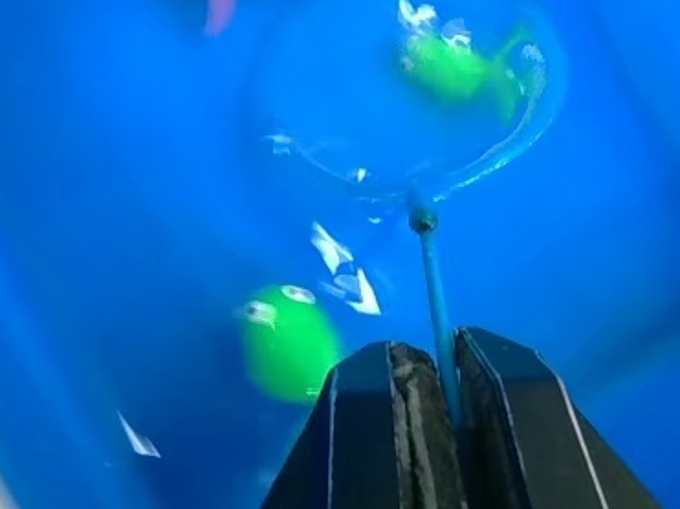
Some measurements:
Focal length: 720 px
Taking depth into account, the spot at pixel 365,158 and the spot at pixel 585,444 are eleven centimetres apart.
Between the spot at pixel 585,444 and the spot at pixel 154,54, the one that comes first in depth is the spot at pixel 585,444.
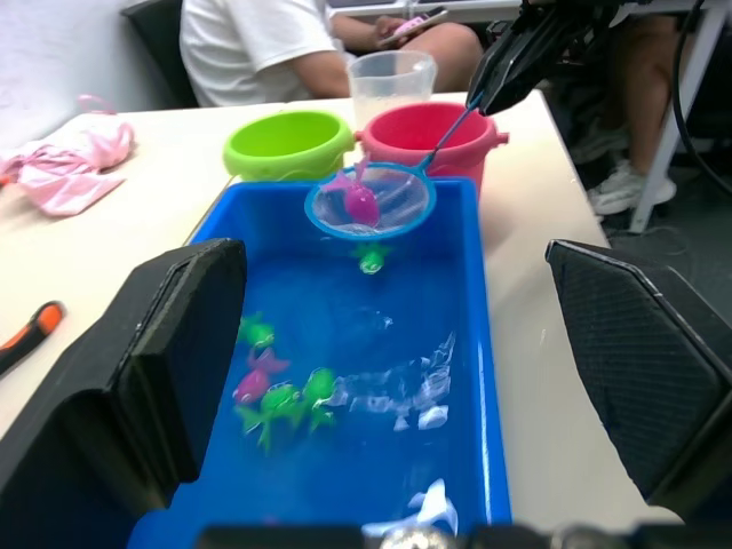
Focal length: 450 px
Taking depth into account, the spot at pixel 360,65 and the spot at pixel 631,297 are fifty-four centimetres apart.
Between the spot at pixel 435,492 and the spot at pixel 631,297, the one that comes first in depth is the spot at pixel 631,297.
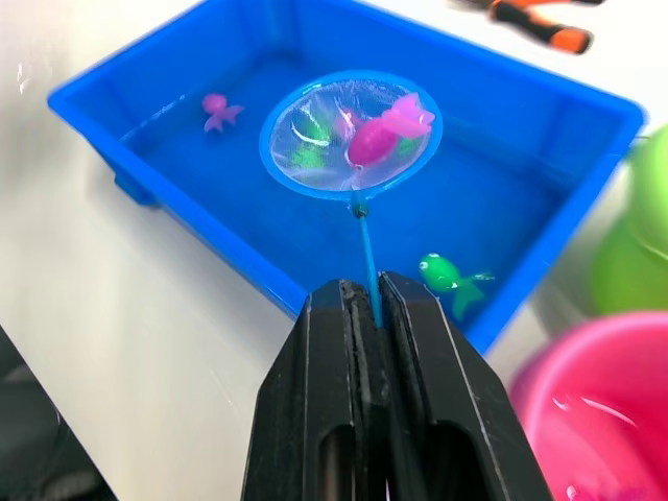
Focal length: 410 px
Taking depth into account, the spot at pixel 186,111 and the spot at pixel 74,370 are twenty centimetres apart.
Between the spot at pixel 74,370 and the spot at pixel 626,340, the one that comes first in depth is the spot at pixel 626,340.
